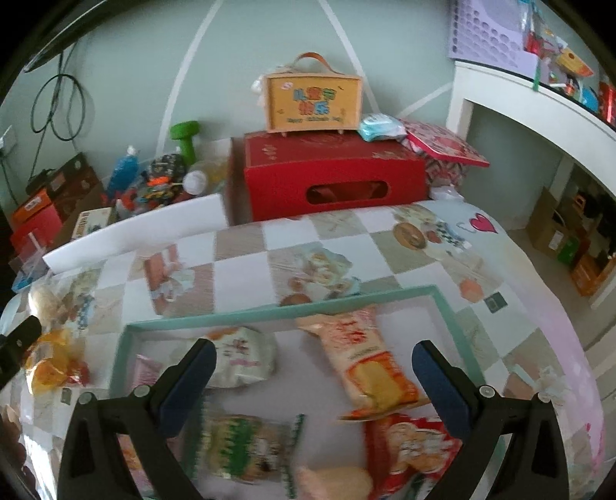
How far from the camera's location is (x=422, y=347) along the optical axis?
93 mm

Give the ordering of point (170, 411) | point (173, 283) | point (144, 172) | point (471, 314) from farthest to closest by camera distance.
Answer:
point (144, 172)
point (173, 283)
point (471, 314)
point (170, 411)

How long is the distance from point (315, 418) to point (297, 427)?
1.6 centimetres

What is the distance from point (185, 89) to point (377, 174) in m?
0.467

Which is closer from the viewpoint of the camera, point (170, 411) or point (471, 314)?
point (170, 411)

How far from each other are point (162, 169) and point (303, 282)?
437 mm

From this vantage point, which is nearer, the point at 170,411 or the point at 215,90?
the point at 170,411

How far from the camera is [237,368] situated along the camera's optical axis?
0.140 m

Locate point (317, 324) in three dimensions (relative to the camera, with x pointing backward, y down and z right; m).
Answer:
(-0.167, 0.038, 0.004)

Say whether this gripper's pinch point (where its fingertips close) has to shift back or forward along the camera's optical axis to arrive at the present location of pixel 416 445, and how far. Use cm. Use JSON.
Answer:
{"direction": "back", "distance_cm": 3.9}

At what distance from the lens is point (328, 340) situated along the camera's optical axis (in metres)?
0.156

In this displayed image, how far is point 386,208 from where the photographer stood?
1.042ft

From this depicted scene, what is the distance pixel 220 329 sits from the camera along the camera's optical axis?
0.595ft

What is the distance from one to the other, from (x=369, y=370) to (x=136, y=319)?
230mm

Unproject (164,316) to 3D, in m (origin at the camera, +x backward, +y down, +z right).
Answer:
(-0.203, 0.046, -0.148)

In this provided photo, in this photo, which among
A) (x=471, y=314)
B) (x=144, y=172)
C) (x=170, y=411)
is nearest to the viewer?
(x=170, y=411)

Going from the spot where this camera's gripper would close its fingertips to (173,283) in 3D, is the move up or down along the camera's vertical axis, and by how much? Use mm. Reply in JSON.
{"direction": "up", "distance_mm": 23}

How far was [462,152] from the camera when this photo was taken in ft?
1.263

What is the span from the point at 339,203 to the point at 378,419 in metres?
0.326

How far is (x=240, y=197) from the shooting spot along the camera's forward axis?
0.385 meters

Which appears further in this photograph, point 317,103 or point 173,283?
point 317,103

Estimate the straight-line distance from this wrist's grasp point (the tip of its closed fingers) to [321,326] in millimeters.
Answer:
36

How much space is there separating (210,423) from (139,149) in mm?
622

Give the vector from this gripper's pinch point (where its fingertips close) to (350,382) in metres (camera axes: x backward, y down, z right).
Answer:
(-0.009, 0.034, 0.024)

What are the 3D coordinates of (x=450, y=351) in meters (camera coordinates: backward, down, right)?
(-0.168, 0.068, 0.117)

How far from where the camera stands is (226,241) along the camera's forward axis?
0.266 m

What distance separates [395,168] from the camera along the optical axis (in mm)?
372
